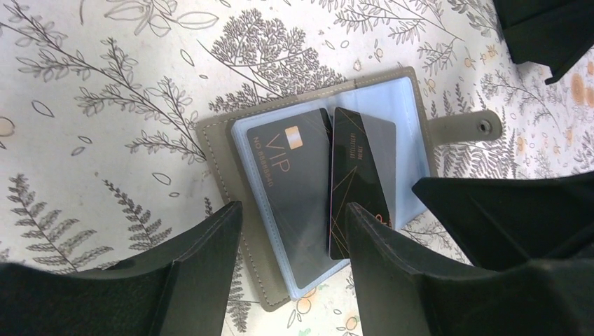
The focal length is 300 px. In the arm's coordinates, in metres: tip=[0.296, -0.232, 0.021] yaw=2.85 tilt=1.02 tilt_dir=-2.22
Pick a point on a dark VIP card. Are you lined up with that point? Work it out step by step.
Dark VIP card: pixel (355, 178)
Spot straight below the gripper: (287, 207)
Error right in the image: about 0.042 m
Error up in the image: about 0.016 m
Image right, in the arm's axes = (cos(yaw), sin(yaw)) = (cos(2.85), sin(2.85)) = (-0.958, 0.287)
Image up, in the arm's axes = (-sin(yaw), cos(yaw)) = (-0.287, -0.958)
Move = error right * image right + error up * image up = 0.042 * (-0.958, 0.287) + 0.016 * (-0.287, -0.958) = (-0.045, -0.003) m
New position = tip + move = (0.296, -0.232) + (-0.045, -0.003) = (0.251, -0.235) m
Length of the move = sqrt((-0.045)^2 + (-0.003)^2) = 0.045 m
Lined up (within 0.02 m)? 0.045 >= 0.02, so no
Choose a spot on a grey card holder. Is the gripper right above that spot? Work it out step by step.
Grey card holder: pixel (475, 126)
Spot straight below the gripper: (287, 207)
Error right in the image: about 0.121 m
Error up in the image: about 0.050 m
Image right, in the arm's axes = (cos(yaw), sin(yaw)) = (cos(2.85), sin(2.85)) = (-0.958, 0.287)
Image up, in the arm's axes = (-sin(yaw), cos(yaw)) = (-0.287, -0.958)
Move = error right * image right + error up * image up = 0.121 * (-0.958, 0.287) + 0.050 * (-0.287, -0.958) = (-0.130, -0.013) m
New position = tip + move = (0.296, -0.232) + (-0.130, -0.013) = (0.166, -0.245) m
Length of the move = sqrt((-0.130)^2 + (-0.013)^2) = 0.131 m
Lined up (within 0.02 m)? 0.131 >= 0.02, so no
